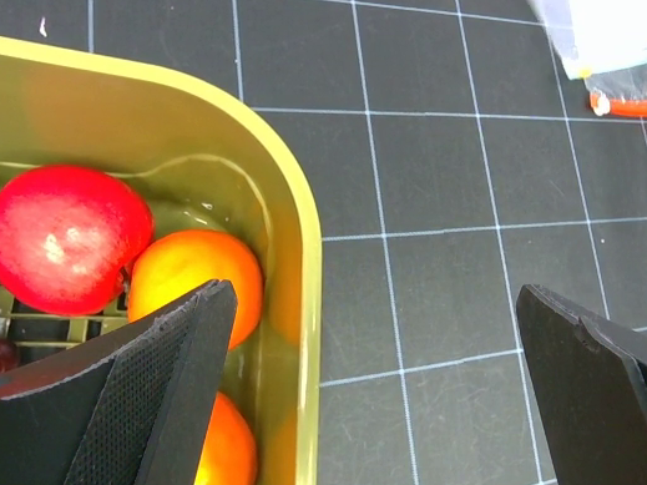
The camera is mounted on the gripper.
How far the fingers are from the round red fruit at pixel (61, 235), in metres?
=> ~0.177 m.
